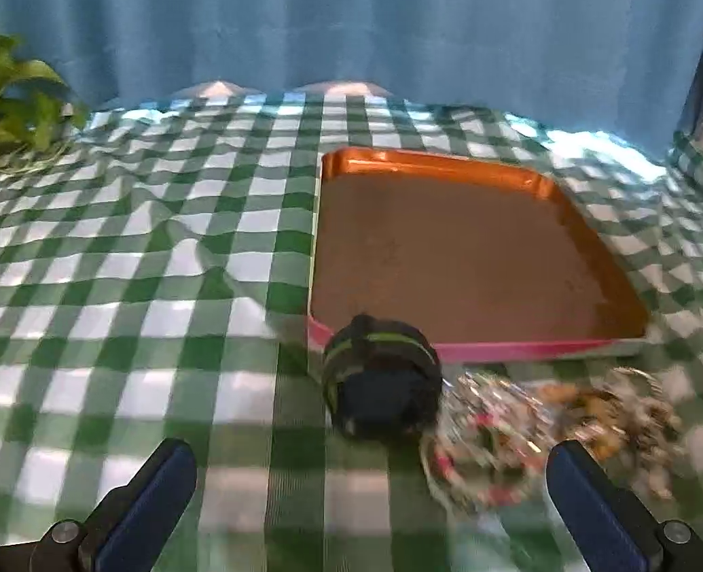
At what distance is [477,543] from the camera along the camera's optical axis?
0.163 meters

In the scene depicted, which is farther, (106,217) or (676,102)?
(676,102)

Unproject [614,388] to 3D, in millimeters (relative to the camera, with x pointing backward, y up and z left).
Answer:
(-230, -65, -173)

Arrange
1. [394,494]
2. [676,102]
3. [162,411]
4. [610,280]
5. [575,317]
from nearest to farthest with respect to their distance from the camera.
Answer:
[394,494], [162,411], [575,317], [610,280], [676,102]

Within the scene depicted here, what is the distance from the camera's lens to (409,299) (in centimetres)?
28.4

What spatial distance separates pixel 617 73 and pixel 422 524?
24.55 inches

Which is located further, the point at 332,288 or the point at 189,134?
the point at 189,134

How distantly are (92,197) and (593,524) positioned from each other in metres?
0.466

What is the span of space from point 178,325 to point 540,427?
0.228m

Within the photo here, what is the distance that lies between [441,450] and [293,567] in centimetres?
9.4

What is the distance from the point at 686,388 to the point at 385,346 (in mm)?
240

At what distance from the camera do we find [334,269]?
30.1 centimetres

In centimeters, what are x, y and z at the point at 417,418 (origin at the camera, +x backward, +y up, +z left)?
(-19.1, -6.3, -3.1)

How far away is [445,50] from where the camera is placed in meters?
0.474

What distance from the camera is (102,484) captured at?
0.171 m

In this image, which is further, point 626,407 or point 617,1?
point 617,1

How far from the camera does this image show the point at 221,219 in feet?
1.102

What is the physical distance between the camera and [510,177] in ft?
1.397

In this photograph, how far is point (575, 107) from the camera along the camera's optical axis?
501 mm

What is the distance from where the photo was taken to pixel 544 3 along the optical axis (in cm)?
41.1

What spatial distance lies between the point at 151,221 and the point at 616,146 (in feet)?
2.281

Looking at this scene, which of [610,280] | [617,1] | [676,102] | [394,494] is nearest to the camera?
[394,494]

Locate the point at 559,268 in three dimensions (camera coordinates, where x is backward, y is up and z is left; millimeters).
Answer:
(-324, 17, -175)
